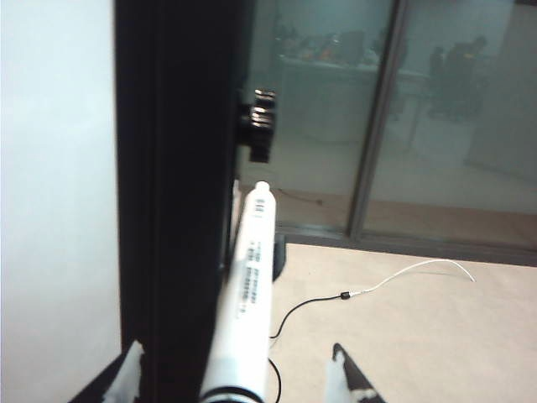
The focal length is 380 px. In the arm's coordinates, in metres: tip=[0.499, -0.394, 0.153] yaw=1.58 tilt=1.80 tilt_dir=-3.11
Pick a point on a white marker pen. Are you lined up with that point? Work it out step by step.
White marker pen: at (244, 290)
Spot straight below the gripper: (237, 348)
Offset right in the picture ≈ -0.001 m
Offset up in the picture ≈ 0.018 m
Picture right, in the arm's axes = (cos(yaw), sin(yaw)) = (cos(1.58), sin(1.58)) = (-0.009, 1.000)
Picture up, in the arm's axes = (-sin(yaw), cos(yaw)) = (-1.000, -0.009)
Move = offset right × picture right + offset up × picture up = -0.001 × (-0.009, 1.000) + 0.018 × (-1.000, -0.009) = (-0.018, -0.001) m
New position = tip + move = (0.499, -0.394) + (-0.018, -0.001) = (0.481, -0.395) m
Distance to move = √((-0.018)² + (-0.001)²) = 0.018 m
Lined up (within 0.02 m)? 0.018 < 0.02, so yes
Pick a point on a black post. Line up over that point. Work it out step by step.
Black post: at (177, 193)
Spot straight below the gripper: (237, 348)
Offset right in the picture ≈ -0.023 m
Offset up in the picture ≈ 0.025 m
Picture right, in the arm's axes = (cos(yaw), sin(yaw)) = (cos(1.58), sin(1.58)) = (-0.009, 1.000)
Picture up, in the arm's axes = (-sin(yaw), cos(yaw)) = (-1.000, -0.009)
Move = offset right × picture right + offset up × picture up = -0.023 × (-0.009, 1.000) + 0.025 × (-1.000, -0.009) = (-0.025, -0.023) m
New position = tip + move = (0.499, -0.394) + (-0.025, -0.023) = (0.474, -0.417) m
Distance to move = √((-0.025)² + (-0.023)²) = 0.034 m
Lined up before moving (within 0.02 m)? 0.034 ≥ 0.02, so no
